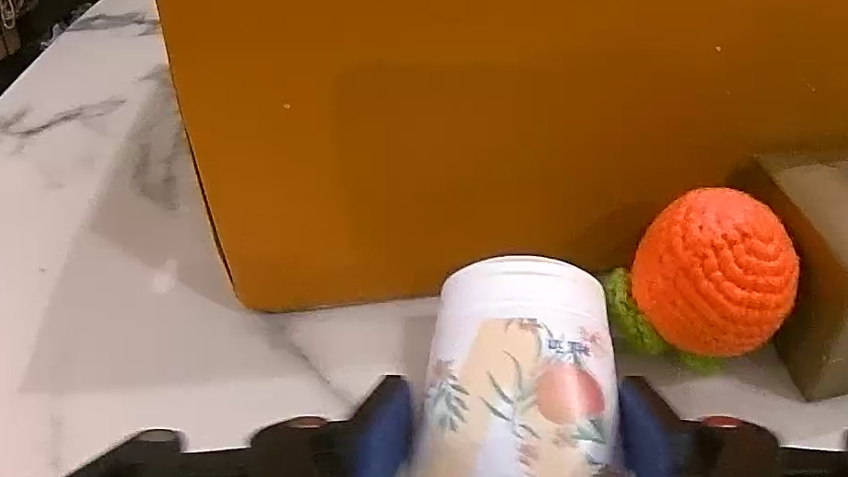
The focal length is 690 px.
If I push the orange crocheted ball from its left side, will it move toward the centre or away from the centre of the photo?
away from the centre
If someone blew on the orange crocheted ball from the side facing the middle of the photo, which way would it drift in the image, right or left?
right
